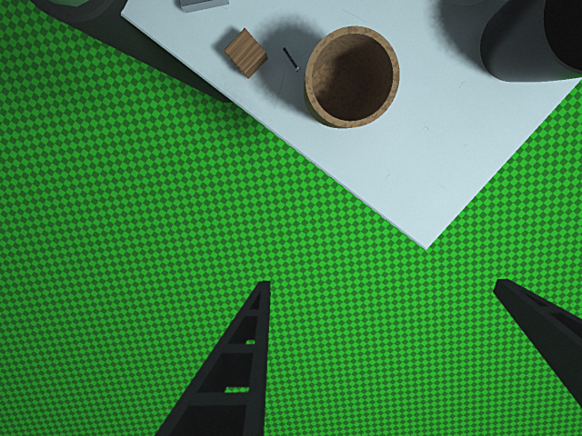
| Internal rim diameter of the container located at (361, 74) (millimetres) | 57 |
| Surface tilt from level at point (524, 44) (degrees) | 87 |
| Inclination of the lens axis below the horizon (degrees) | 76 |
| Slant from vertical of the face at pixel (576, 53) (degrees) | 8 |
